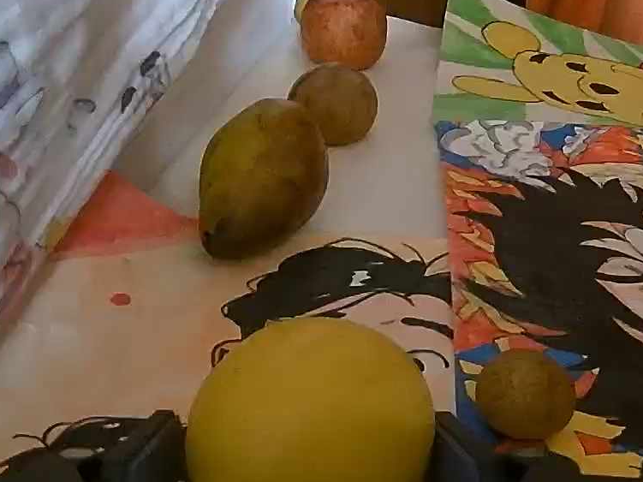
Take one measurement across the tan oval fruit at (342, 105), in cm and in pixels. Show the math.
Actual size ≈ 4.5 cm
Opposite edges: (312, 69), (367, 134)
Size in pixels = √((367 - 312)² + (134 - 69)²) = 85 px
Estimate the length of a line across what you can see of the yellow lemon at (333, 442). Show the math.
Actual size ≈ 5.0 cm
Opposite edges: (187, 442), (431, 442)
Size in pixels = 431 - 187 = 244 px
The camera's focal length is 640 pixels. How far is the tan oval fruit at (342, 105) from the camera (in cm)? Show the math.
Distance from the camera = focal length × actual size / size in pixels = 640 × 4.5 / 85 = 33.9 cm
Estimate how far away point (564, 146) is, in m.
0.329
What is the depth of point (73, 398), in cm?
18.1
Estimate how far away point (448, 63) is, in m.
0.450
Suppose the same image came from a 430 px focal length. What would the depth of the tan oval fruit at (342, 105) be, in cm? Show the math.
Distance from the camera = focal length × actual size / size in pixels = 430 × 4.5 / 85 = 22.8 cm
